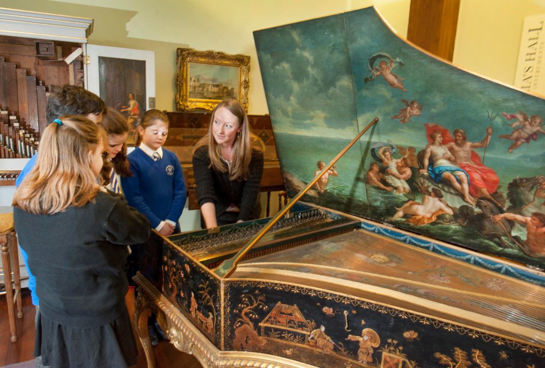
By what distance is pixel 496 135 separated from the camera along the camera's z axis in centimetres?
150

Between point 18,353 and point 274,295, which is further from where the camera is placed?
point 18,353

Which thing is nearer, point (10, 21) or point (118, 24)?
point (10, 21)

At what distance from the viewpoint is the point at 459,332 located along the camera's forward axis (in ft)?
3.63

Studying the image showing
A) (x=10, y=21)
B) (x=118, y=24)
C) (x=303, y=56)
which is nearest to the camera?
(x=303, y=56)

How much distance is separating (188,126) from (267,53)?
2064mm

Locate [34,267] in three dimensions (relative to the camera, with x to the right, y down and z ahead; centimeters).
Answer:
(-92, 32, 147)

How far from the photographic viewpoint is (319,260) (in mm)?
1733

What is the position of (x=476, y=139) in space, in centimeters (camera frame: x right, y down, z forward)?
(84, -19, 157)

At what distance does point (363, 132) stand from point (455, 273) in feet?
2.61

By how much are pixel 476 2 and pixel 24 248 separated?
14.0 ft

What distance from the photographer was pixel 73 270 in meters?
1.42

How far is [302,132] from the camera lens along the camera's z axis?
2268 mm

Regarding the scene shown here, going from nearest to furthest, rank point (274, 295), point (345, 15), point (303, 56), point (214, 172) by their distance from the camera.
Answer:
point (274, 295), point (345, 15), point (303, 56), point (214, 172)

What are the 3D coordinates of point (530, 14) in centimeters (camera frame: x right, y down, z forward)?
(231, -152, 340)

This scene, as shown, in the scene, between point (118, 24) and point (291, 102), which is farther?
point (118, 24)

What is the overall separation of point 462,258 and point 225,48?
12.2ft

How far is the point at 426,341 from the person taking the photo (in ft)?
3.79

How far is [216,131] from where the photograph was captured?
220 cm

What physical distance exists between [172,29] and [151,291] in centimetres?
334

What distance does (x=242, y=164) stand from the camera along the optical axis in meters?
2.30

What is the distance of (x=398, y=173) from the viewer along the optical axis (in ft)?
6.39

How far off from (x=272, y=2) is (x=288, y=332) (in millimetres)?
4398
